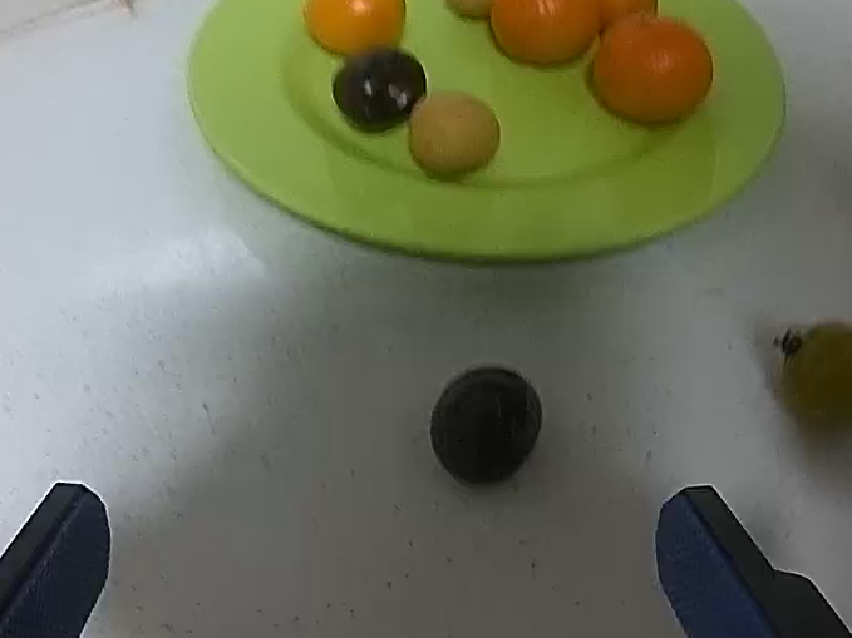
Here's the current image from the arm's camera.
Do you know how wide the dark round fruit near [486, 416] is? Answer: ~2.5 centimetres
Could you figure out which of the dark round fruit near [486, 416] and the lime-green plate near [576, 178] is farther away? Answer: the lime-green plate
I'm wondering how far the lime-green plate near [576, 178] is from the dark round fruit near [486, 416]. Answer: ~9.7 centimetres
